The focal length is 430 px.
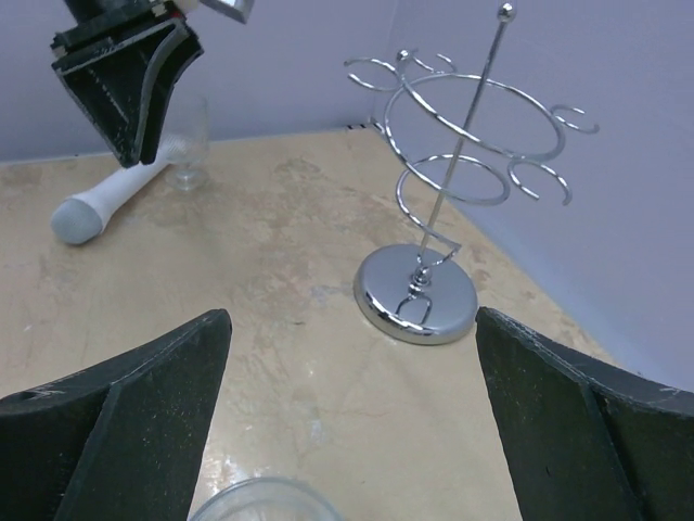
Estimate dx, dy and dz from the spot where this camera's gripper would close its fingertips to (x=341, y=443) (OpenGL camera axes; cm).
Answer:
(-1.1, -13.5, -22.0)

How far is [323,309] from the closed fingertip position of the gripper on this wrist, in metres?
0.326

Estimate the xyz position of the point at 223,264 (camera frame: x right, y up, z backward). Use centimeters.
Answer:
(-15.3, 0.3, -49.5)

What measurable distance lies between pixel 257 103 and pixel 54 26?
291mm

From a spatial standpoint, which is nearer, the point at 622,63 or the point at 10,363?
the point at 10,363

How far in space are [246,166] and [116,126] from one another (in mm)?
308

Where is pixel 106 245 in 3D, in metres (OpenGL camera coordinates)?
(-0.283, 0.024, -0.481)

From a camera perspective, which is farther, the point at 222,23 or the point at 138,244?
the point at 222,23

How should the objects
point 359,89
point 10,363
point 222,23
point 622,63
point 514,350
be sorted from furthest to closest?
1. point 359,89
2. point 222,23
3. point 622,63
4. point 10,363
5. point 514,350

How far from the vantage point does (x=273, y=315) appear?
45.5 cm

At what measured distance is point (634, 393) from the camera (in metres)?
0.072

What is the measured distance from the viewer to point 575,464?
7.9cm

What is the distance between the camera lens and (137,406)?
9.0 cm

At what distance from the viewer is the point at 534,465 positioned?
9.9 centimetres

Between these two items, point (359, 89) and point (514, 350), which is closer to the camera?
point (514, 350)

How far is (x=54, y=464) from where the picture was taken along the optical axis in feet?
0.219

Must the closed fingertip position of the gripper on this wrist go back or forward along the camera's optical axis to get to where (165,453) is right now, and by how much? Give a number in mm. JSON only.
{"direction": "back", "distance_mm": 47}

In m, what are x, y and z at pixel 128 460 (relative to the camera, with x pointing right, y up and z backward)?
(-0.047, -0.040, -0.087)

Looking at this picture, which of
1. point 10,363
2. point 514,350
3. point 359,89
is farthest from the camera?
point 359,89

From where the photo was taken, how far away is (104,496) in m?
0.080

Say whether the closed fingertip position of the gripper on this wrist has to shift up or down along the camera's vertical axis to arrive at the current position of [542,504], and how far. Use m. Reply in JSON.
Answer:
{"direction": "down", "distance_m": 0.035}

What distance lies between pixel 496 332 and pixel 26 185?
0.618 metres

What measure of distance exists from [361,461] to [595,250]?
0.389 meters

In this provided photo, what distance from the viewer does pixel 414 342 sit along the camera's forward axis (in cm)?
45.9

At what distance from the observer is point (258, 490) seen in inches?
13.04

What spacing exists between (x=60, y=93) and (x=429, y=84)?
1.799 ft

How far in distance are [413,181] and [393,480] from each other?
47.6 centimetres
